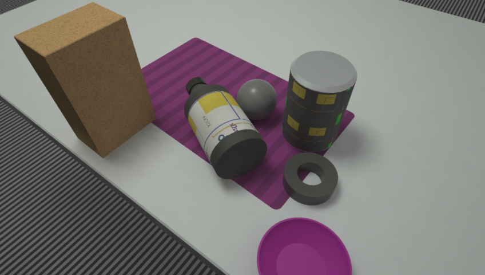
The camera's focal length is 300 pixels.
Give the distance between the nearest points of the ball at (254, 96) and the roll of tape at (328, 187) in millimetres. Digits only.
72

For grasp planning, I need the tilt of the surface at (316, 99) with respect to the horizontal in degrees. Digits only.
90

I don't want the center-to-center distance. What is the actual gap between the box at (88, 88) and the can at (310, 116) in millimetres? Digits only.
181

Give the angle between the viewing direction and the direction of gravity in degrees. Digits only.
41

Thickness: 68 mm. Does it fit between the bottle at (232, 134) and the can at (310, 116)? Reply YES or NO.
NO

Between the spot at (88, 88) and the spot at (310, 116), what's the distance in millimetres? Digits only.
247

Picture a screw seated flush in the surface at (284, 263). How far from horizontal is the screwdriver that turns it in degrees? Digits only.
90

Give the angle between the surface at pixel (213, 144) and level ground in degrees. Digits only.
52

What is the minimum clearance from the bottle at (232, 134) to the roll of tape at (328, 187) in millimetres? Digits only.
26

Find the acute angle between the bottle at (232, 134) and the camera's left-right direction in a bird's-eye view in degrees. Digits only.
63

